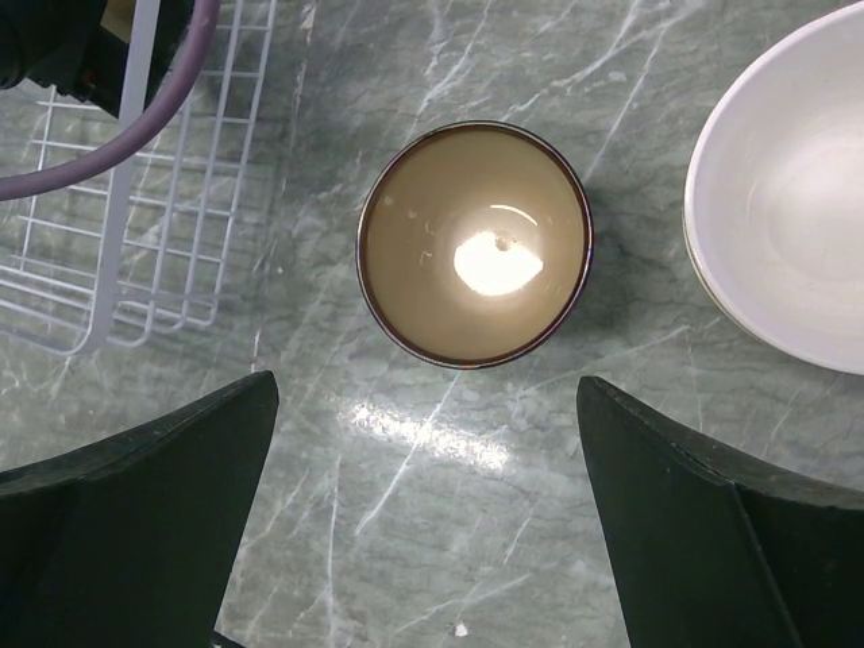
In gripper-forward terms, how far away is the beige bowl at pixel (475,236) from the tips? about 13.9 cm
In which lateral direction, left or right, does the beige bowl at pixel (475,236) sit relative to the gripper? right
